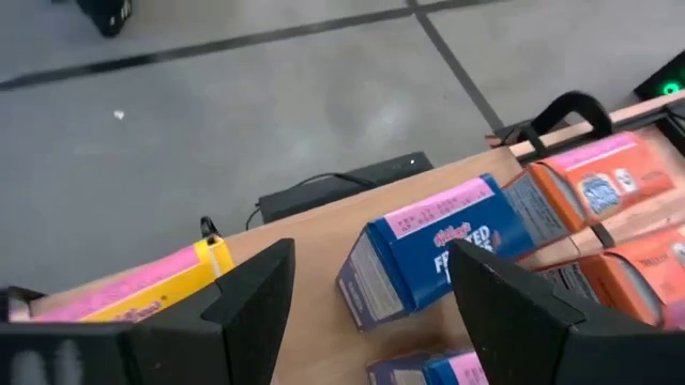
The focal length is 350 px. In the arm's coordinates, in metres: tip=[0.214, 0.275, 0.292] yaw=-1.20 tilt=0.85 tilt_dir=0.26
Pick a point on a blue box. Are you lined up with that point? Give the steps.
Blue box: pixel (393, 276)
Spot straight below the gripper: (333, 326)
Offset right in the image ≈ 0.016 m
Offset up in the image ≈ 0.005 m
Image right, in the arm's axes = (cos(yaw), sin(yaw)) = (cos(-1.20), sin(-1.20)) = (0.362, -0.932)
Image up, in the arm's axes = (-sin(yaw), cos(yaw)) = (0.932, 0.362)
Move = offset right × image right + offset up × image up = 0.016 × (0.362, -0.932) + 0.005 × (0.932, 0.362) = (0.010, -0.013) m
Goal = tip + move = (0.214, 0.275) + (0.010, -0.013) = (0.224, 0.262) m
Length of the move = √(0.010² + (-0.013)²) = 0.016 m
Lined up (within 0.02 m)? 0.016 < 0.02, so yes
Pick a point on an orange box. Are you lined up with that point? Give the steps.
Orange box: pixel (574, 187)
Spot straight below the gripper: (333, 326)
Offset right in the image ≈ 0.107 m
Offset up in the image ≈ 0.050 m
Image right, in the arm's axes = (cos(yaw), sin(yaw)) = (cos(-1.20), sin(-1.20)) = (0.362, -0.932)
Image up, in the arm's axes = (-sin(yaw), cos(yaw)) = (0.932, 0.362)
Move = offset right × image right + offset up × image up = 0.107 × (0.362, -0.932) + 0.050 × (0.932, 0.362) = (0.085, -0.082) m
Goal = tip + move = (0.214, 0.275) + (0.085, -0.082) = (0.299, 0.193) m
Length of the move = √(0.085² + (-0.082)²) = 0.118 m
Lined up (within 0.02 m)? 0.118 ≥ 0.02, so no
